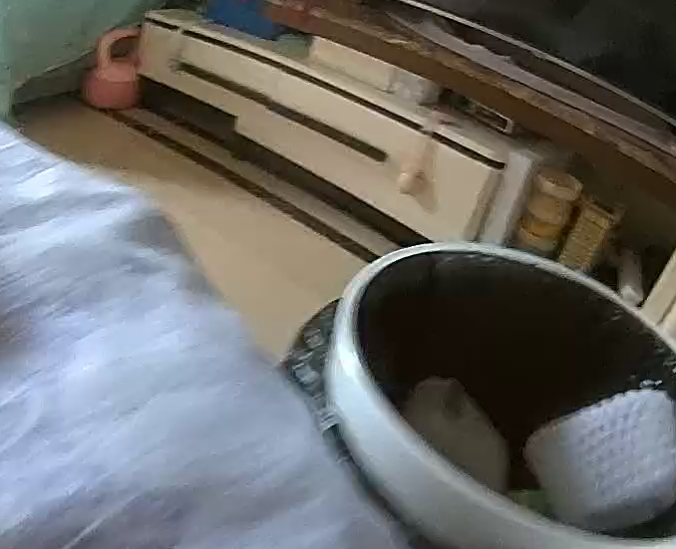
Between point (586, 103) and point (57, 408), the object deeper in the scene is point (586, 103).
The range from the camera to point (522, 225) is 117 cm.
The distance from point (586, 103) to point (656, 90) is 15 cm.
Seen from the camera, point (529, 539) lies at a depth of 17 cm.
